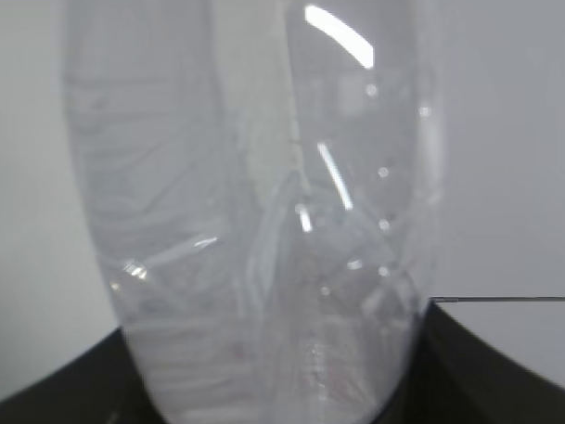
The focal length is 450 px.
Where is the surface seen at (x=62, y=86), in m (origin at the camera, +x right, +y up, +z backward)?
(-0.142, 0.081, -0.295)

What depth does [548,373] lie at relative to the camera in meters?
0.392

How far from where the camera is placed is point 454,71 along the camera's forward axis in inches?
15.07

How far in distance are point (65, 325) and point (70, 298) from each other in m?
0.017

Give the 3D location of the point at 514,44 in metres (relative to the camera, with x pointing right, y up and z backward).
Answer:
(0.196, 0.142, -0.380)

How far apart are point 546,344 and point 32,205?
407 millimetres

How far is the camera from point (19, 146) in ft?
0.840

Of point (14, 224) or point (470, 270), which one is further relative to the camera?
point (470, 270)

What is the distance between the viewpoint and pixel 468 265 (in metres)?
0.398

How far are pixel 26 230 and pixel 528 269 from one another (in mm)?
379

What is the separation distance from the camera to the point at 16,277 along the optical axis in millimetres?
250

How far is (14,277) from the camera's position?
0.815 ft

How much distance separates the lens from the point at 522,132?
388mm

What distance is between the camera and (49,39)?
0.283m

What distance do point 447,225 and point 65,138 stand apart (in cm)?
30.8

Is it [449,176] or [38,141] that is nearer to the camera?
[38,141]
